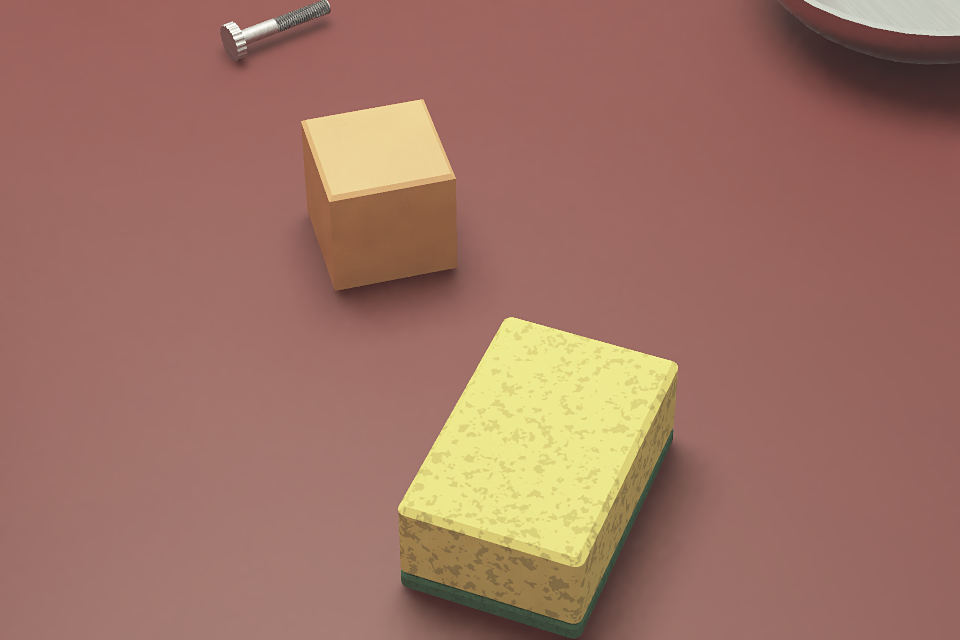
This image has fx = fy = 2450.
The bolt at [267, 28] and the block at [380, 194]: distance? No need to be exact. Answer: It's about 14 centimeters.
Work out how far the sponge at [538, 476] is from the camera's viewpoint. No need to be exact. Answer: Close to 73 centimeters.
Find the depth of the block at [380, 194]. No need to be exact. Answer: 81 centimeters, roughly.
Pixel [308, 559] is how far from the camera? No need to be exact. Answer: Roughly 75 centimeters.
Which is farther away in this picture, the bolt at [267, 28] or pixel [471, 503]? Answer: The bolt at [267, 28] is the more distant one.
